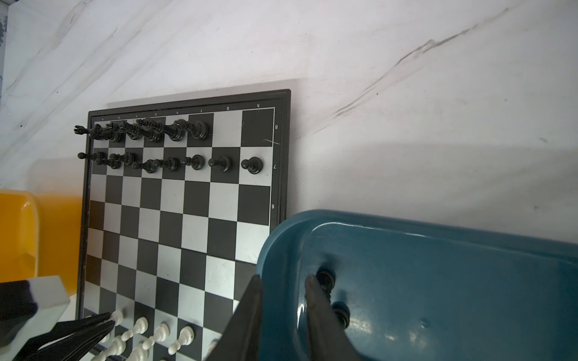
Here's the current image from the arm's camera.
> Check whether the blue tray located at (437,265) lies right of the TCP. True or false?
true
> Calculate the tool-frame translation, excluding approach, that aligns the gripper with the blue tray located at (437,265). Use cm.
It's 12.4 centimetres right and 4.6 centimetres down.
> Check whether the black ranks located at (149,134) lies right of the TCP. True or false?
false
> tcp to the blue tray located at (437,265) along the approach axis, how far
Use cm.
That'd be 4.7 centimetres.
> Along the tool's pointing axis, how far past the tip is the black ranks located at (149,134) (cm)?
17.5 centimetres from the fingertips.
